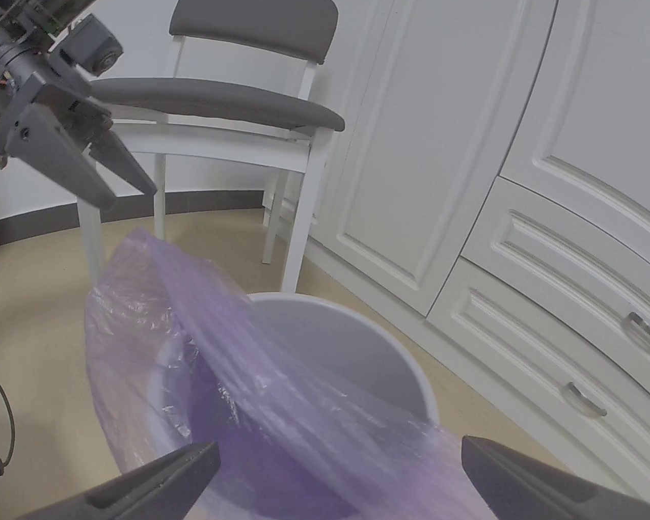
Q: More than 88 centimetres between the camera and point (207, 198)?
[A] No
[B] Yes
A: B
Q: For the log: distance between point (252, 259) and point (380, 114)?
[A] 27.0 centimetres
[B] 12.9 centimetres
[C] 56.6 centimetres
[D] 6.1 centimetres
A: C
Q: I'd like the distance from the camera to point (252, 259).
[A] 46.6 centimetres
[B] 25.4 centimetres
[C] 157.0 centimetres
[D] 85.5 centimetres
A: D
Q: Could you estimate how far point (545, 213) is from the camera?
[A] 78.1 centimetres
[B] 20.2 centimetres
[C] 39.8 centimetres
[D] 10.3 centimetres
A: C
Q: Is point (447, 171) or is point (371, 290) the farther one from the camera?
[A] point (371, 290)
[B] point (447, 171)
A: A
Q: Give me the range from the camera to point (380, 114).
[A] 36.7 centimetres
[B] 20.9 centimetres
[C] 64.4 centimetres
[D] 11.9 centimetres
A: C
